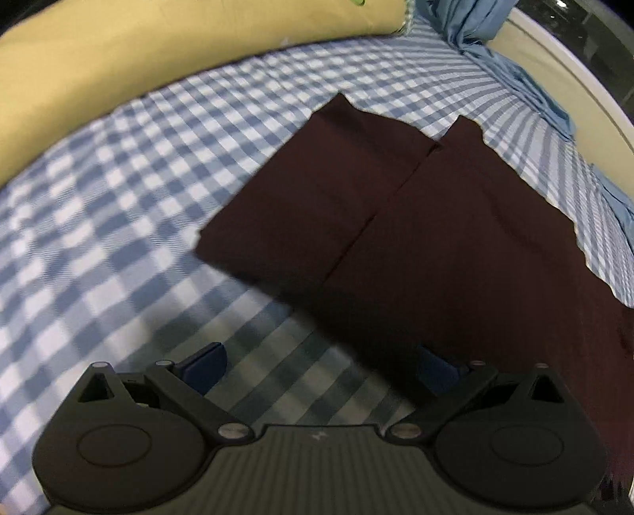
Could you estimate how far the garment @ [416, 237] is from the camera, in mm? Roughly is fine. 223
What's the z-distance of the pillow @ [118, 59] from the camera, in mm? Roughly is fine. 173
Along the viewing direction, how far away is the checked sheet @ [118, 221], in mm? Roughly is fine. 169
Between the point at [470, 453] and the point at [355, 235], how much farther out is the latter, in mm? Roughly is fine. 165
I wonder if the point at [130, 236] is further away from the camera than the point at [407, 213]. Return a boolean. False
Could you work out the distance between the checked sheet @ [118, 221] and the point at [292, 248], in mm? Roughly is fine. 127
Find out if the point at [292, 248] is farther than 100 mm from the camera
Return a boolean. True
